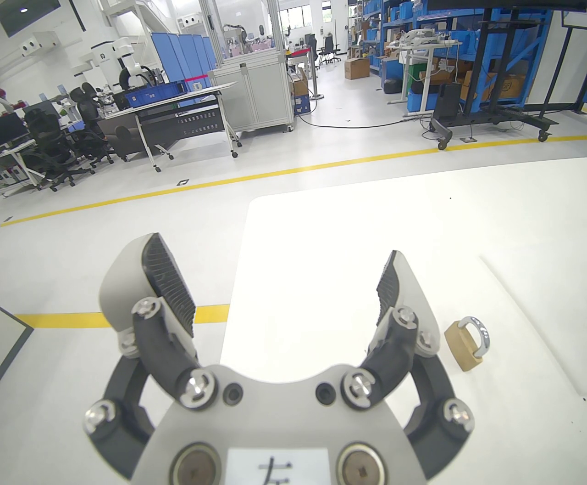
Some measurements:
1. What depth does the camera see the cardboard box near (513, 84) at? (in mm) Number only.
2148
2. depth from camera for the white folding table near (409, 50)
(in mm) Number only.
2663
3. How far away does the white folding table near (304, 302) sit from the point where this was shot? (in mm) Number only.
317
